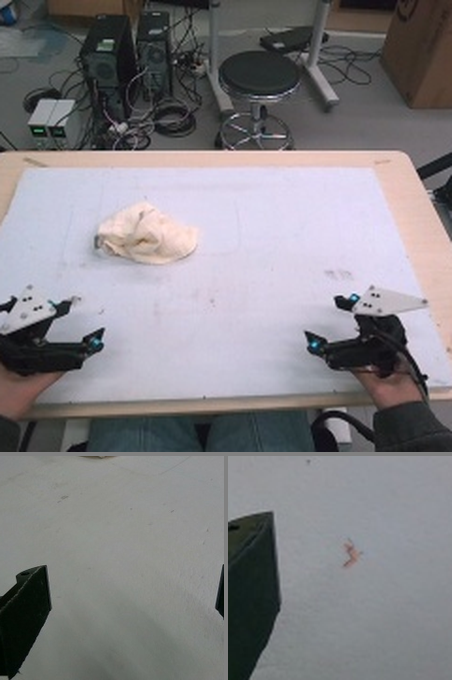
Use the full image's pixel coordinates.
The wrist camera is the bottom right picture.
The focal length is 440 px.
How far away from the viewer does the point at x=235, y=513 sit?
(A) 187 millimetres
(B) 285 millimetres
(A)
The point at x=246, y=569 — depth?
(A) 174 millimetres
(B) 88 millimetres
(B)
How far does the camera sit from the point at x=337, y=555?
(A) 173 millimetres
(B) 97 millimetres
(A)
